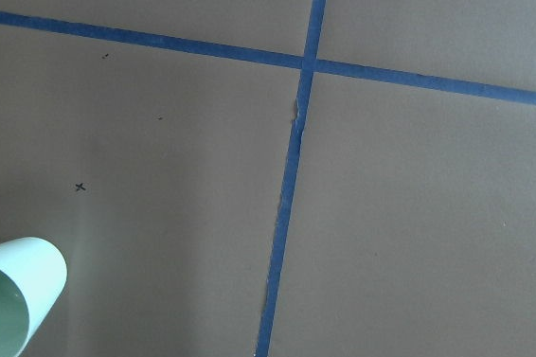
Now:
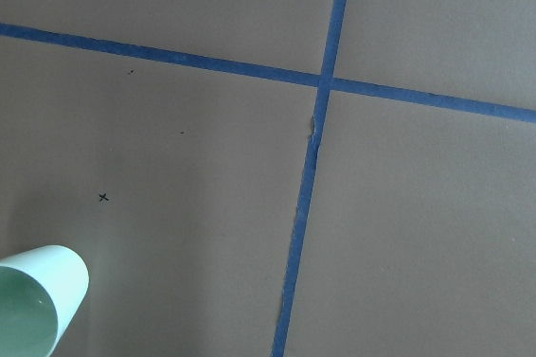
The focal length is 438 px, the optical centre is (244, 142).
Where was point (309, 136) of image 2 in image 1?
[292, 121]
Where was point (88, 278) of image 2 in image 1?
[66, 271]
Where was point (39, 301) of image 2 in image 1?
[15, 295]
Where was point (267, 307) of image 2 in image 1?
[252, 297]
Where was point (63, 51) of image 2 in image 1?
[35, 35]
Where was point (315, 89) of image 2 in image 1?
[298, 71]
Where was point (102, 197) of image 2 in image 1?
[79, 187]
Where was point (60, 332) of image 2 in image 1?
[32, 328]
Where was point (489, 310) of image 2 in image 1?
[479, 296]
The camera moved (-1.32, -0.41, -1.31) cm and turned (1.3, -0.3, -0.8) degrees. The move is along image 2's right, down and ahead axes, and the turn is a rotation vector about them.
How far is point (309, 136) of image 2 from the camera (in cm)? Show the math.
Same point in image 1: (292, 121)
Lens distortion: small
Corrected for the turn = (292, 121) rotated by (-1.3, 0.3, 0.8) degrees = (295, 132)
Disparity in x = 295 − 309 = -14 px
Pixels from centre = 295 − 244 = 51 px
Depth = (focal length × move right − pixels from centre × move ahead) ÷ disparity = (438 × (-1.32) − 51 × (-1.31)) ÷ (-14) = (-578.16 − (-66.81)) ÷ (-14) = -511.35 ÷ (-14) = 36.5 cm
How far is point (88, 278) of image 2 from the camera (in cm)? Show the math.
Same point in image 1: (66, 271)
Lens distortion: small
Corrected for the turn = (66, 271) rotated by (-1.3, 0.3, 0.8) degrees = (66, 279)
Disparity in x = 66 − 88 = -22 px
Pixels from centre = 66 − 244 = -178 px
Depth = (focal length × move right − pixels from centre × move ahead) ÷ disparity = (438 × (-1.32) − (-178) × (-1.31)) ÷ (-22) = (-578.16 − 233.18) ÷ (-22) = -811.34 ÷ (-22) = 36.9 cm
